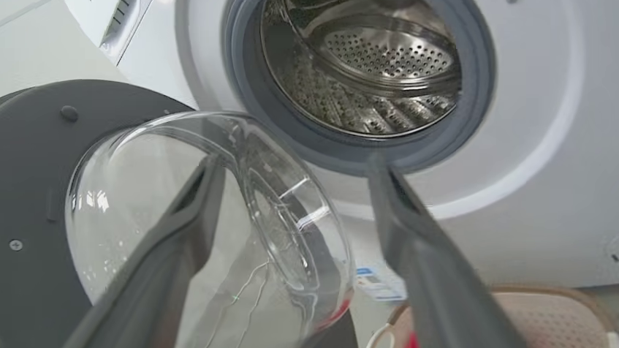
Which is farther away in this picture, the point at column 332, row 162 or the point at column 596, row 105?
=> The point at column 332, row 162.
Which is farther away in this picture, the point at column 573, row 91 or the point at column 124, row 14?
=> The point at column 124, row 14.
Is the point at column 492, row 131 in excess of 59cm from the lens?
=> Nope.
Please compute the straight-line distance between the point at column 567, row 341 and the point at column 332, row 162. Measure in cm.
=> Around 38.6cm.
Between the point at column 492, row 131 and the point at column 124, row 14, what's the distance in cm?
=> Around 50.4cm.
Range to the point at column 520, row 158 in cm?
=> Around 43.9cm.
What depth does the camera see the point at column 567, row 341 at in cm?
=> Around 48.6cm.
